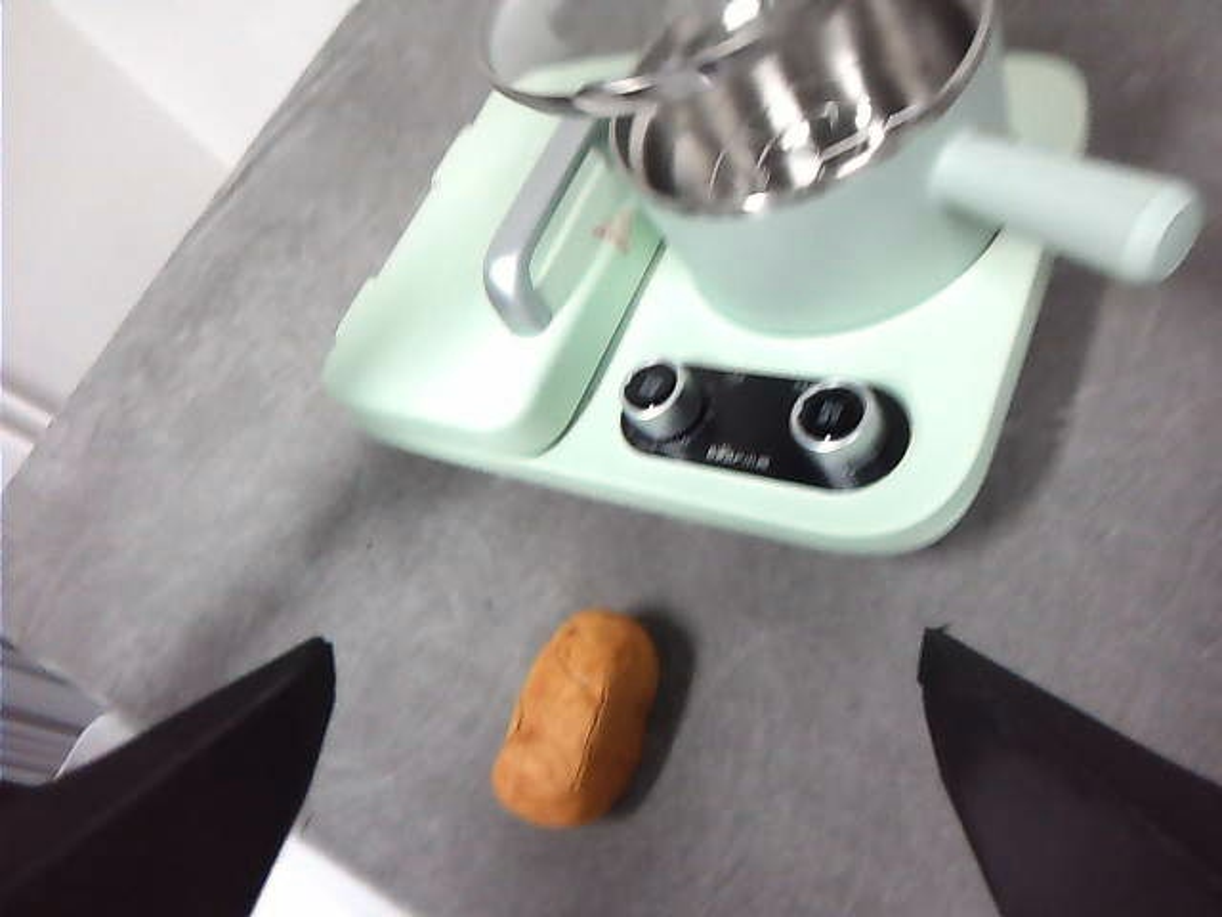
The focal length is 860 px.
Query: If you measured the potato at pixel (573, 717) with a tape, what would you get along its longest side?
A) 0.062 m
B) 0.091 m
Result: B
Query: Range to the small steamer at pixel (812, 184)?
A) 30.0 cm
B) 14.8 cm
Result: A
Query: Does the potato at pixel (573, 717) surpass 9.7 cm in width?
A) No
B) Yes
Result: A
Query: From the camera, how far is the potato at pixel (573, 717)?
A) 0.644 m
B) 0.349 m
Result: B
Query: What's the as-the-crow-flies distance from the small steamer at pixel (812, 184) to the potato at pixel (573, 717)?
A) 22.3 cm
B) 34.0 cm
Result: A
